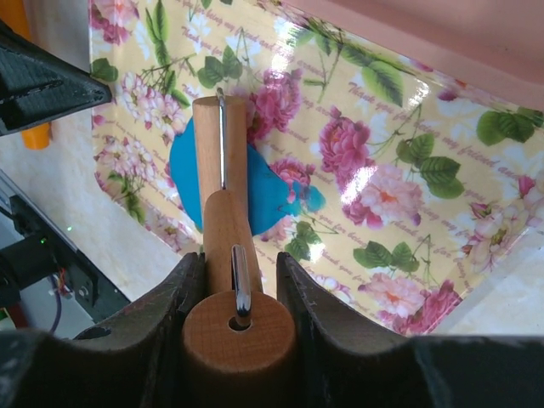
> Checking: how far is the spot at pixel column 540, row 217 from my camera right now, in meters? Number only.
0.152
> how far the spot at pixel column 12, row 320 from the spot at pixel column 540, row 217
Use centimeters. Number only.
95.5
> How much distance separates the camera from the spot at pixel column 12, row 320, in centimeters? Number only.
77.2
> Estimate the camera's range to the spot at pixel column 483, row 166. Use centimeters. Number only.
16.9
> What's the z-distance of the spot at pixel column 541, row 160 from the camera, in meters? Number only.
0.153
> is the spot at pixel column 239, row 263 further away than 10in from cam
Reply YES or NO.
NO
